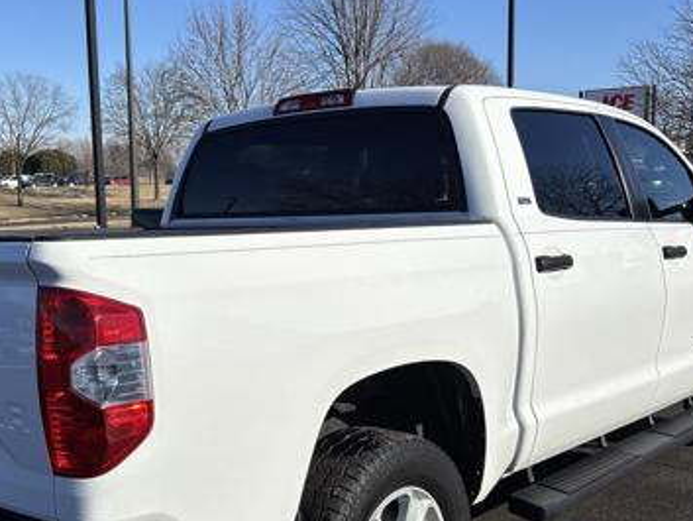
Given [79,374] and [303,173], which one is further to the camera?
[303,173]

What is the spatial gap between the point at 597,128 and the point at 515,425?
170 cm

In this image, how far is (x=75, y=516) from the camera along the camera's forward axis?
228 cm

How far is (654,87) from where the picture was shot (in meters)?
29.7

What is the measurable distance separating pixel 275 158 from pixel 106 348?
2.33 meters

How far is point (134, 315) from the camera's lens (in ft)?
7.47

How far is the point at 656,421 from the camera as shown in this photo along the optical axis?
16.5 feet

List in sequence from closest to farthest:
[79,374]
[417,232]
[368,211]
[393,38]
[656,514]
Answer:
[79,374] < [417,232] < [368,211] < [656,514] < [393,38]

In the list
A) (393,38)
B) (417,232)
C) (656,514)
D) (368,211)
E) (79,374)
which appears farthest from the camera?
(393,38)

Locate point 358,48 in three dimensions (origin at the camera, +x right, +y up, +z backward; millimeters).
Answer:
(332, 6544, -31586)

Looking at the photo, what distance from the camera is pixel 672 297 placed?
472 cm

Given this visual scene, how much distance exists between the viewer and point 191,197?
4.76 metres

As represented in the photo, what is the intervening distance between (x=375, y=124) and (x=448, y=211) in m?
0.55

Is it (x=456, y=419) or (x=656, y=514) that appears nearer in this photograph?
(x=456, y=419)

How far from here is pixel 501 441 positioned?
356 cm

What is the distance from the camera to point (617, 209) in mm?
4589

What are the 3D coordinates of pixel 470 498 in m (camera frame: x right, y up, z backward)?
(0.47, -0.91, -3.79)

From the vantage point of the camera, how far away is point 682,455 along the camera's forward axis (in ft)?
19.8

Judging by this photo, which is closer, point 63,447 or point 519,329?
point 63,447

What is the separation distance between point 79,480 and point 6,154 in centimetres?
6999

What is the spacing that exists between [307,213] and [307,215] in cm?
1

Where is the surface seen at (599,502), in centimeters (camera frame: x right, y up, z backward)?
(131, -125, -517)

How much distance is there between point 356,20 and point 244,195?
27906mm
